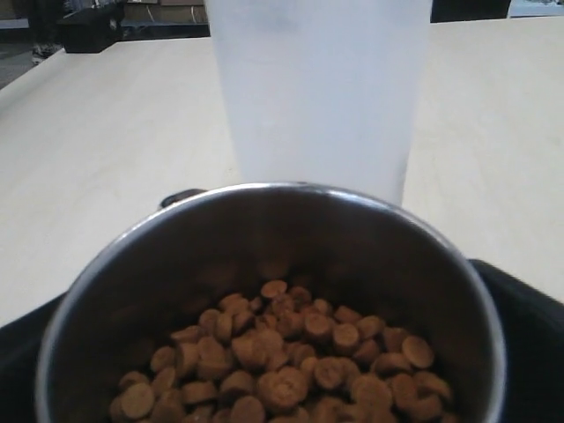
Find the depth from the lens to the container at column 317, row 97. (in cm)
14 centimetres
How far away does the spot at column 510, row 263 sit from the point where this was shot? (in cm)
20 centimetres
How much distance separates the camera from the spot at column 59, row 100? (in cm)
39 centimetres
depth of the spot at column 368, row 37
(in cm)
13 centimetres
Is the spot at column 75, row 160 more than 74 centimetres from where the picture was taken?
no
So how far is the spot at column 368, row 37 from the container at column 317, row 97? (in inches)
1 inch
